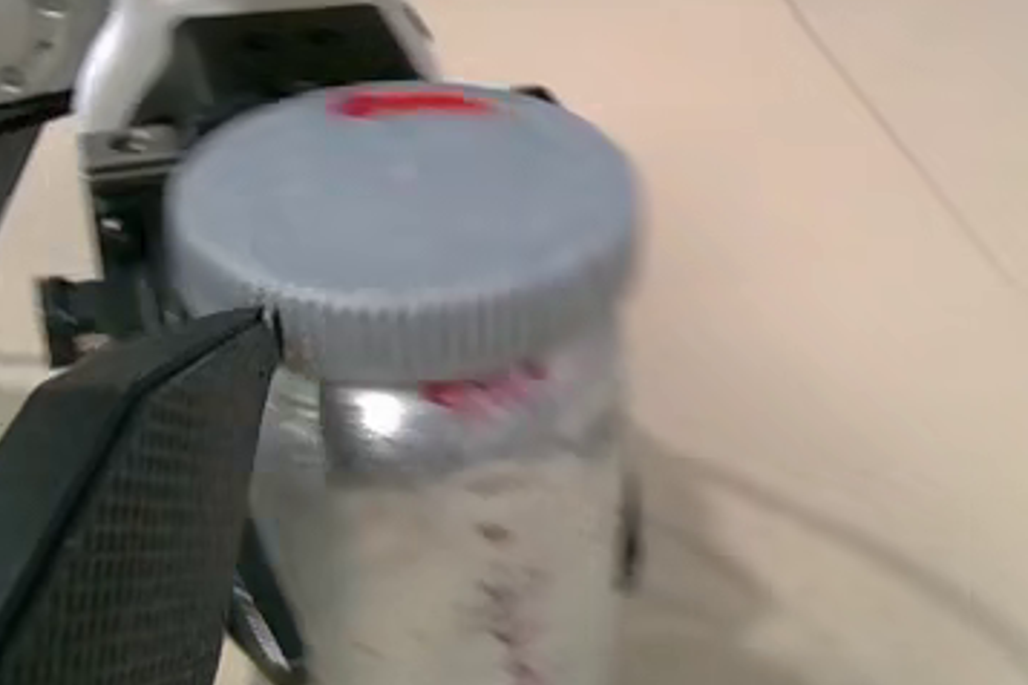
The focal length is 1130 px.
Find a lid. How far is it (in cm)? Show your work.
Pixel: (433, 228)
Opposite edges: (169, 245), (634, 219)
Size in pixels = sqrt((634 - 169)**2 + (245 - 219)**2) = 466 px
True size ~ 4.8 cm
Depth = focal length * true size / size in pixels = 1130 * 4.8 / 466 = 11.6 cm
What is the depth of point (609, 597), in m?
0.132
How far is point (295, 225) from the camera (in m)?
0.115
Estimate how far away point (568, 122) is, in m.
0.137
